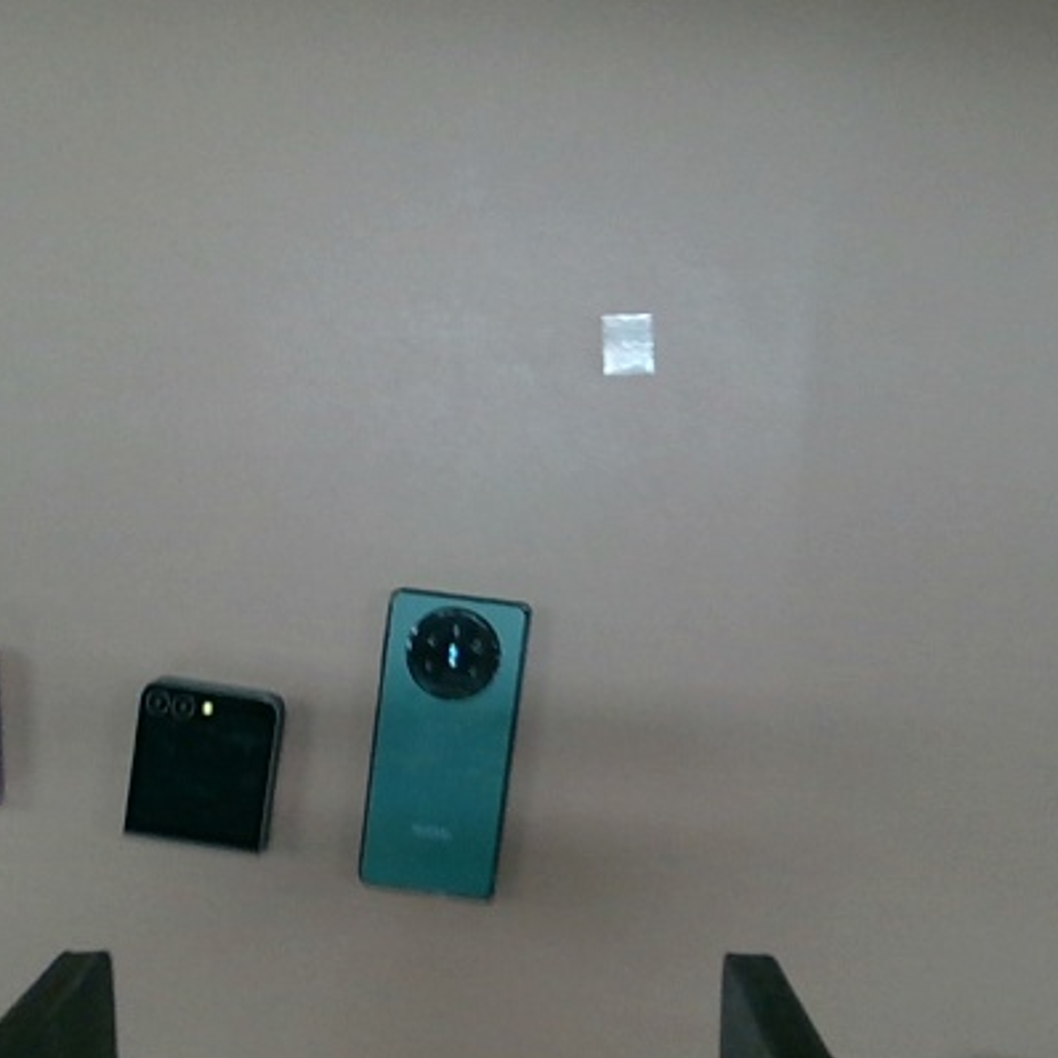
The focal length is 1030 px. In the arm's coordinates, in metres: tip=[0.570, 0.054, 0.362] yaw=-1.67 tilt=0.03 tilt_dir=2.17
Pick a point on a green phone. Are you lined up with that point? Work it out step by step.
Green phone: at (455, 649)
Going straight down, the gripper lands at: (482, 634)
Error right in the picture ≈ -0.013 m
Error up in the picture ≈ -0.007 m
Picture right, in the arm's axes = (cos(yaw), sin(yaw)) = (cos(-1.67), sin(-1.67)) = (-0.099, -0.995)
Picture up, in the arm's axes = (-sin(yaw), cos(yaw)) = (0.995, -0.099)
Move = error right × picture right + error up × picture up = -0.013 × (-0.099, -0.995) + (-0.007) × (0.995, -0.099) = (-0.006, 0.014) m
Goal = tip + move = (0.570, 0.054) + (-0.006, 0.014) = (0.564, 0.068) m
Length of the move = √((-0.006)² + 0.014²) = 0.015 m
Lined up (within 0.02 m)? 0.015 < 0.02, so yes
